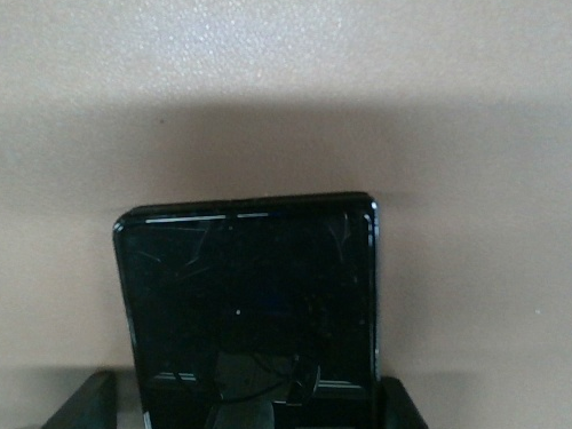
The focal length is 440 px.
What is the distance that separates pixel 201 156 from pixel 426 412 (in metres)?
0.11

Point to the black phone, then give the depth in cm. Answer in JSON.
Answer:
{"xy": [248, 315], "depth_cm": 12.2}

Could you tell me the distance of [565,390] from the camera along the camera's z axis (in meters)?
0.14

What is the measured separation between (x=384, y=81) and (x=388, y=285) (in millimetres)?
58

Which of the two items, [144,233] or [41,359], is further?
[41,359]

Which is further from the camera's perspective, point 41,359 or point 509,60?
point 41,359

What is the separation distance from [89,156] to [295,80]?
6.0 centimetres

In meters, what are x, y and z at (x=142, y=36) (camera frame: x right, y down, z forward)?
(-0.037, -0.045, 0.113)

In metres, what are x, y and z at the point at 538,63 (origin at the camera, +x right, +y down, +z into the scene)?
(0.065, -0.039, 0.115)

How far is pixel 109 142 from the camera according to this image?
12.0cm

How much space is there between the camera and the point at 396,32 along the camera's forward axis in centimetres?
11.3

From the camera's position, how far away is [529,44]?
0.374 ft

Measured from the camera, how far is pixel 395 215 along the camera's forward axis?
0.413ft

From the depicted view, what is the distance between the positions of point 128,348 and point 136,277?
3.1 centimetres

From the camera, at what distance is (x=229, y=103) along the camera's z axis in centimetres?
11.7

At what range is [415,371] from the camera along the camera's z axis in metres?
0.14

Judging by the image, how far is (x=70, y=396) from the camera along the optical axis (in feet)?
0.42
